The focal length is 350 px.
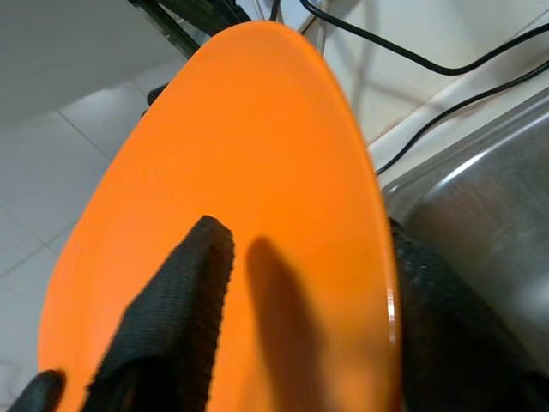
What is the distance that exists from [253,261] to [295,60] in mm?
67

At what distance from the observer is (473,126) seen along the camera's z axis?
0.350 meters

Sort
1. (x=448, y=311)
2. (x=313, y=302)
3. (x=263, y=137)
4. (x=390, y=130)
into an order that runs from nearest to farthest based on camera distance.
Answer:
(x=448, y=311)
(x=313, y=302)
(x=263, y=137)
(x=390, y=130)

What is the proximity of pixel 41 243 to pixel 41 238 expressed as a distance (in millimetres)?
13

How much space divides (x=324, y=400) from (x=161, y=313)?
0.047 m

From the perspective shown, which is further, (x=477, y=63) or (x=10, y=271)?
(x=10, y=271)

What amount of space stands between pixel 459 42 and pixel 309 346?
15.40 inches

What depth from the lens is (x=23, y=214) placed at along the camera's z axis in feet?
2.616

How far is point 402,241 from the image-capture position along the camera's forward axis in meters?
0.074

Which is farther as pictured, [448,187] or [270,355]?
[448,187]

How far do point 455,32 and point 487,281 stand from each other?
0.852 ft

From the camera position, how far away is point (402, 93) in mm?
417

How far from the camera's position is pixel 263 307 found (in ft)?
0.357

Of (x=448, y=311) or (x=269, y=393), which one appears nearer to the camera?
(x=448, y=311)

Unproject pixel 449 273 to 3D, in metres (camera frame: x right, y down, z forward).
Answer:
(0.035, 0.014, 0.067)

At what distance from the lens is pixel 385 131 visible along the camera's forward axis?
455mm

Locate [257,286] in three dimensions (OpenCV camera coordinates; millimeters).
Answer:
(-6, 29, 113)

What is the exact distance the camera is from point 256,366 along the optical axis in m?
0.103

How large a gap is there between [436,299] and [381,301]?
1.1cm

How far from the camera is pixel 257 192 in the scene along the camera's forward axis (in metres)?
0.121

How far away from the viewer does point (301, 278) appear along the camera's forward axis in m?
0.099

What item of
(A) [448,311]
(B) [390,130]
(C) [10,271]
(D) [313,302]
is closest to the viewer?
(A) [448,311]

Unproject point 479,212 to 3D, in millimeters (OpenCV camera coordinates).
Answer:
(192, 11, 316)
